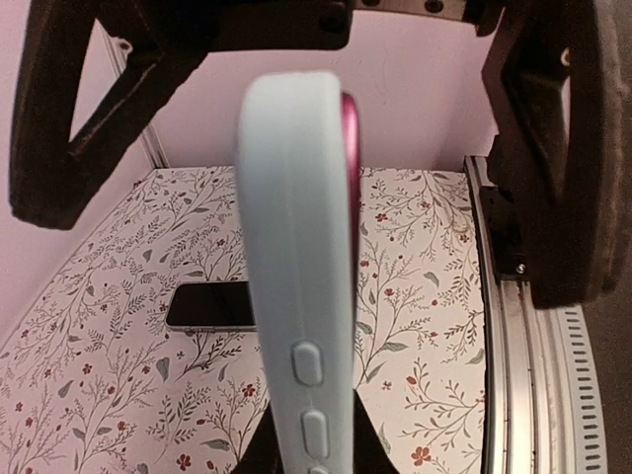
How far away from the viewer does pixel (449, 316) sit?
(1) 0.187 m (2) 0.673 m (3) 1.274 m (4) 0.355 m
(4)
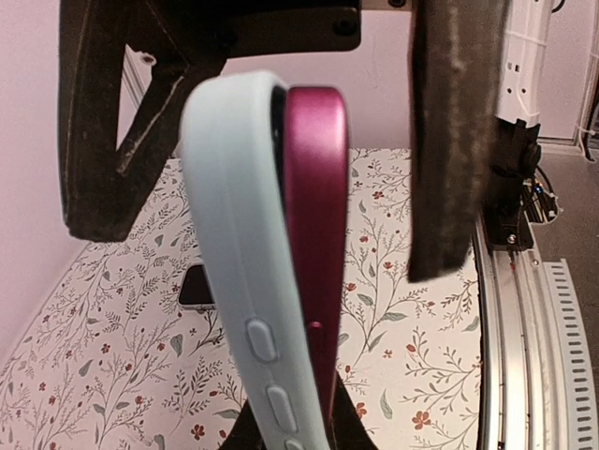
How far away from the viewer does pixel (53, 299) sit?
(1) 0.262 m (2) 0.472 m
(2)
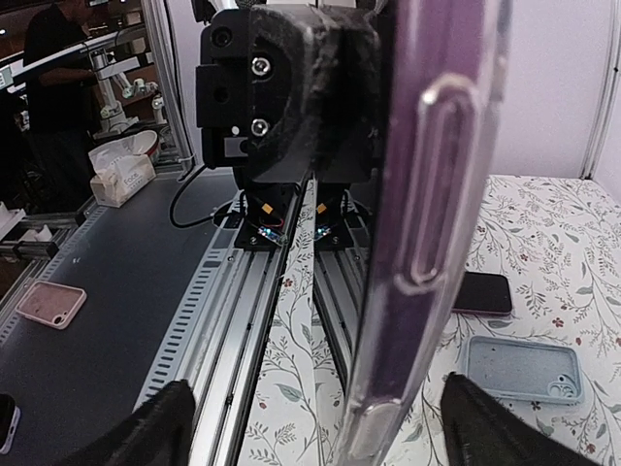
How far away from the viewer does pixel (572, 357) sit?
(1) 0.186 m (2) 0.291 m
(2)
